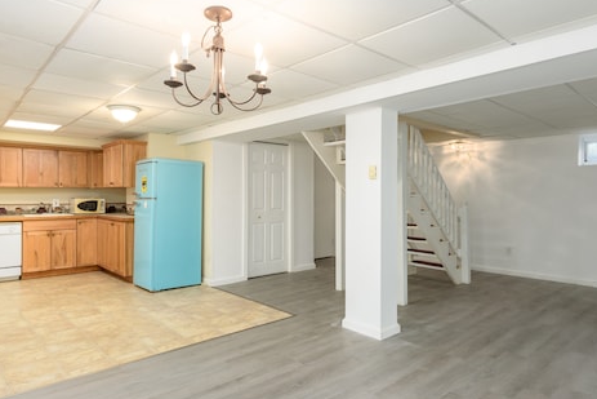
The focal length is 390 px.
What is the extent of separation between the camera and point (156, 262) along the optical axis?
17.4 ft

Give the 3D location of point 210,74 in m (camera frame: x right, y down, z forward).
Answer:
(-0.74, -1.05, 3.25)

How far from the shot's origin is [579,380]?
9.20 ft

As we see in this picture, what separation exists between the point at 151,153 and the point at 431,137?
4.76 m

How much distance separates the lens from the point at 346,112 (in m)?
3.85

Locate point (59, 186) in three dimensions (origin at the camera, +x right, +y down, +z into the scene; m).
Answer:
(-4.19, -0.23, 6.86)

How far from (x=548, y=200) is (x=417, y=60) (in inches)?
186

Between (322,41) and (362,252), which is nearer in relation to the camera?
(322,41)

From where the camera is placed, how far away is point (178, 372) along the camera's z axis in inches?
116

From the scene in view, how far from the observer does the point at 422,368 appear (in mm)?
2990

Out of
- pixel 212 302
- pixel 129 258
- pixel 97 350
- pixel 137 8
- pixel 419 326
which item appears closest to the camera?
pixel 137 8

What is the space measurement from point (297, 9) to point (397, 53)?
36.5 inches

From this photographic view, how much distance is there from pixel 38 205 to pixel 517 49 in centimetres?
749

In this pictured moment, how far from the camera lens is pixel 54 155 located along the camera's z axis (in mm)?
6717

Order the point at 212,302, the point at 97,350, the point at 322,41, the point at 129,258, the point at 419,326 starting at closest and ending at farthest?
1. the point at 322,41
2. the point at 97,350
3. the point at 419,326
4. the point at 212,302
5. the point at 129,258

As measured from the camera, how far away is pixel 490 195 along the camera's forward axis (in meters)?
6.83

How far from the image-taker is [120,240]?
597cm

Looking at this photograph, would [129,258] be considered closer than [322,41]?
No

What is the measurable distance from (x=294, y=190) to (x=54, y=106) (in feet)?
12.3

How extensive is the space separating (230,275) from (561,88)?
4.77 m

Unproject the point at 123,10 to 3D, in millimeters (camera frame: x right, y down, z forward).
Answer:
(-986, -1061, 2177)

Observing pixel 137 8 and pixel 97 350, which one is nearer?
pixel 137 8

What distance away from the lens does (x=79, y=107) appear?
14.9 ft
